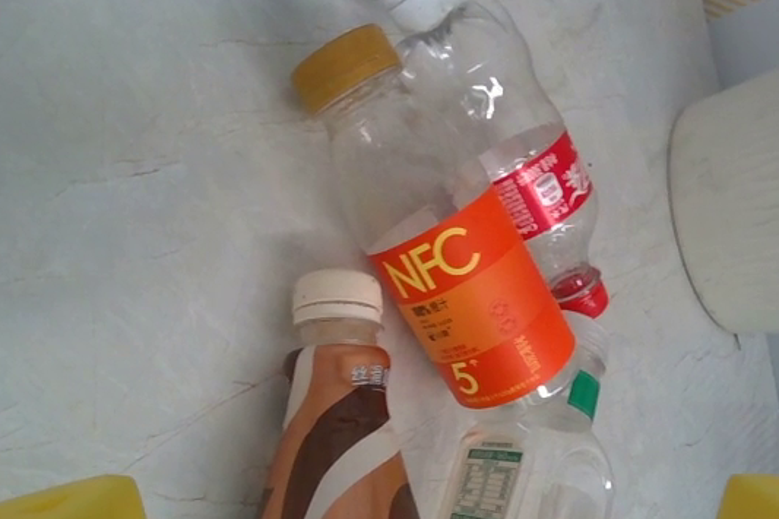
is the robot hand on the right or left of the red label at pixel x=548, y=187 in this shot?
Answer:
Left
Which vertical direction in the image is the orange label at pixel x=465, y=282 from the red label at pixel x=548, y=187? Answer up or down.
Answer:
Down
Is the orange label at pixel x=465, y=282 located right of the jaws in this frame?
Answer:
Yes
